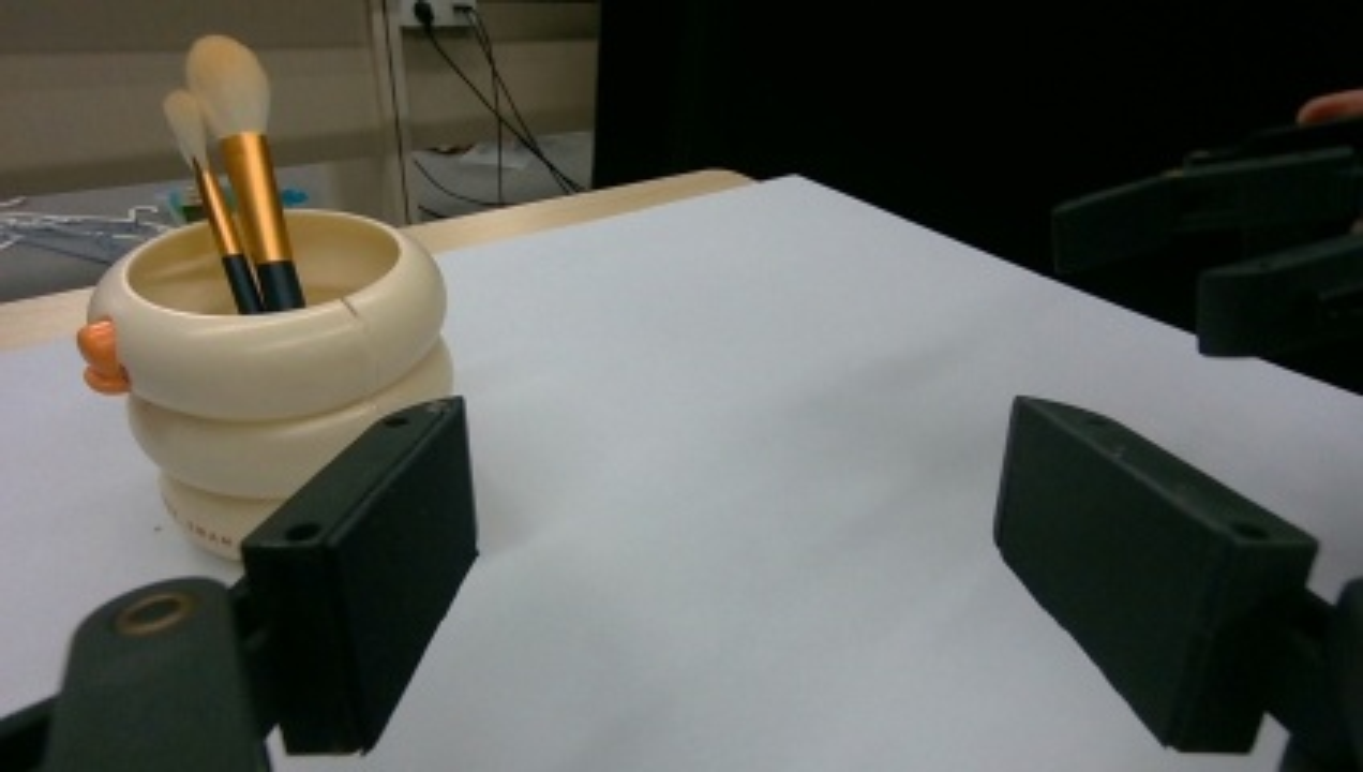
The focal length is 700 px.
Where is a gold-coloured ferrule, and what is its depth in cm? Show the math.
Location: (242, 146)
Opposite edges: (241, 133), (270, 262)
Apparent span = sqrt((270 - 241)**2 + (262 - 133)**2) = 132 px
Real span ~ 4.5 cm
Distance from the camera = focal length * real span / apparent span = 700 * 4.5 / 132 = 23.9 cm
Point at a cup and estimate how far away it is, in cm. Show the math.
Location: (258, 390)
Opposite edges: (138, 441), (402, 236)
Apparent span = sqrt((402 - 138)**2 + (441 - 236)**2) = 334 px
Real span ~ 10.3 cm
Distance from the camera = focal length * real span / apparent span = 700 * 10.3 / 334 = 21.6 cm
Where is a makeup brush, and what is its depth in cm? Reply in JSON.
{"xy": [229, 85], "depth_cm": 23.4}
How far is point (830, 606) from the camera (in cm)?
25.8
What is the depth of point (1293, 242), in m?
0.224
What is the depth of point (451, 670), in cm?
22.0
